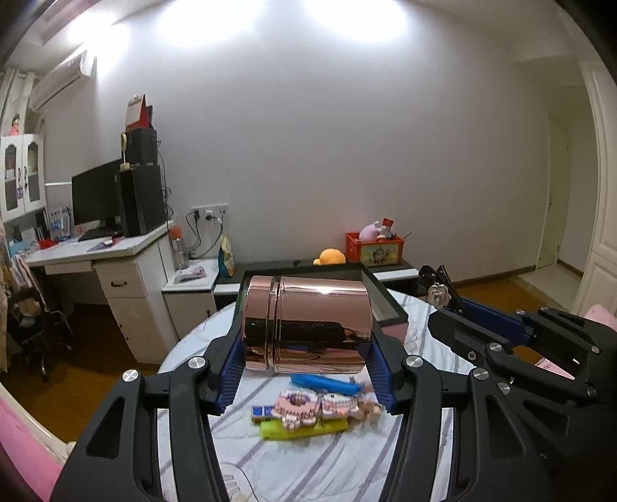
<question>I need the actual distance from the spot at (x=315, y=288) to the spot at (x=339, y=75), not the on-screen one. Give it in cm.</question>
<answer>158 cm</answer>
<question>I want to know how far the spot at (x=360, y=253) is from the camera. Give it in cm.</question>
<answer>136 cm</answer>
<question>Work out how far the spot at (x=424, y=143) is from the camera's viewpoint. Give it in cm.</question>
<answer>139 cm</answer>
